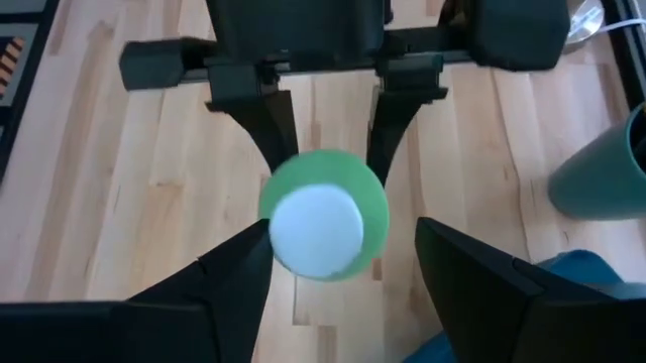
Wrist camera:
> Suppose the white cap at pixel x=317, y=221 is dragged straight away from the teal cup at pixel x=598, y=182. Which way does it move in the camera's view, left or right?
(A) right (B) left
B
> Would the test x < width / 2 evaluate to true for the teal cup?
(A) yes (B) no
B
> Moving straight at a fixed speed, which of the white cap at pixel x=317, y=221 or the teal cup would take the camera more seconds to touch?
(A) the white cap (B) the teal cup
B
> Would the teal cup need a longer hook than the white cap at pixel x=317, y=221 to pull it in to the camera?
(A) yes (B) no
A
